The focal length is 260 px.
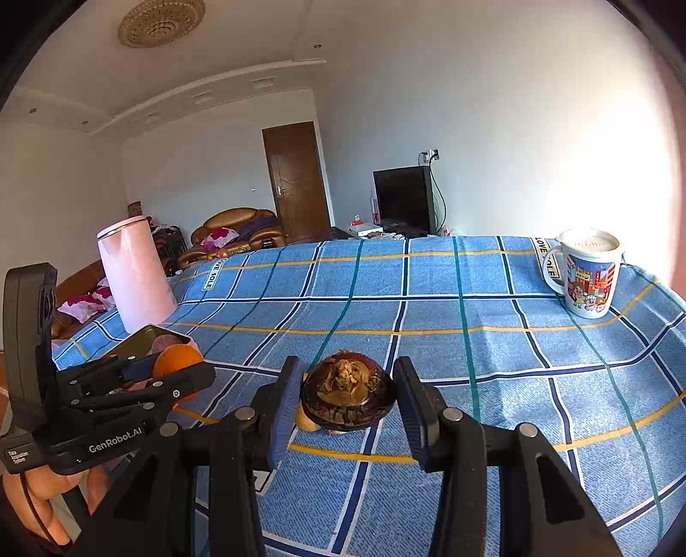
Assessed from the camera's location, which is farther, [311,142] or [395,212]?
[311,142]

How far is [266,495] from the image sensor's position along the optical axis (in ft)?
0.446

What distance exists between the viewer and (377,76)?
169.8 cm

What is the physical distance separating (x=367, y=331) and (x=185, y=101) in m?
4.412

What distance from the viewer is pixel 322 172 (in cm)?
420.1

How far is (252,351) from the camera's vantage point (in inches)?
11.84

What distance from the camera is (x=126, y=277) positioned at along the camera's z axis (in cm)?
36.8

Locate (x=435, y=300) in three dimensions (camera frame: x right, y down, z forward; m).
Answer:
(0.120, 0.008, 0.340)

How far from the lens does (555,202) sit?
0.818m

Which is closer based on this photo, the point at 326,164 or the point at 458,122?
the point at 458,122

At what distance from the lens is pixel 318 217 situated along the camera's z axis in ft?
14.665

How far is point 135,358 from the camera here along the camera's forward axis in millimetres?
156

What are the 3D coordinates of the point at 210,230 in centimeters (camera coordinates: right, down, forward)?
(-199.9, -95.2, 343.4)

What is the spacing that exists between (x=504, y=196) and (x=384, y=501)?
139.3 cm

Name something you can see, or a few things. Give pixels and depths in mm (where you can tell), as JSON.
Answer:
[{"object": "black television", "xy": [402, 199], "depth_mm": 1751}, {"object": "brown sofa", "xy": [233, 216], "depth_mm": 3551}, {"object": "round ornamental ceiling fixture", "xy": [161, 19]}, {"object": "dark brown door", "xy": [298, 180], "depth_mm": 4136}]

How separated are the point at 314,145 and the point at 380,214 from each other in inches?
107.53

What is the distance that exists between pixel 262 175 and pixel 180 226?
5.276 feet

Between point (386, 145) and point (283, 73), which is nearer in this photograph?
point (386, 145)
